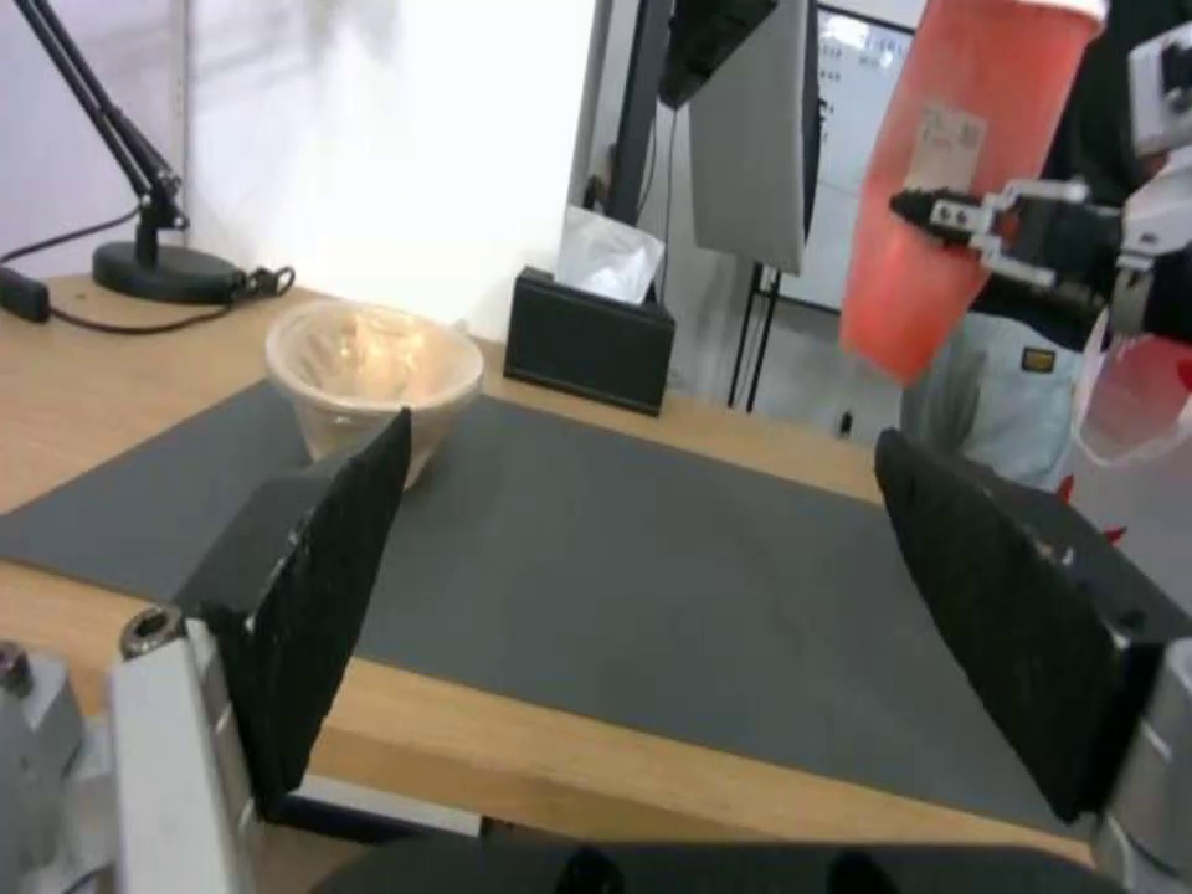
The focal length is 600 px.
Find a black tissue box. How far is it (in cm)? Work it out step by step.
Position in the image: (577, 343)
Opposite edges: (510, 320), (669, 362)
Size in the image = √((669 − 510)² + (362 − 320)²) = 164 px
Actual size ≈ 19.1 cm
Depth = focal length × actual size ÷ size in the image = 600 × 19.1 ÷ 164 = 69.9 cm
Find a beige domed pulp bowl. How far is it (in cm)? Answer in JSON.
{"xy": [349, 364], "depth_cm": 48.9}
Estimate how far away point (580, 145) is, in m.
0.85
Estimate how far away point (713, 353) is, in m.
3.00
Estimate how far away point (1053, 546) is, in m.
0.09
